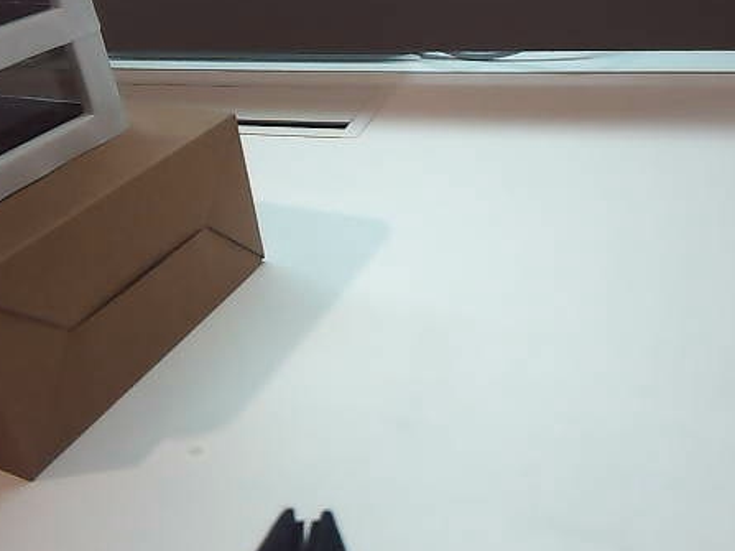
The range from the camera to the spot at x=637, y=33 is 60.9 cm.
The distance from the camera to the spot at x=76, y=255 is 30.2 cm.
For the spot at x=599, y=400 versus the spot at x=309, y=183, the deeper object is the spot at x=309, y=183.
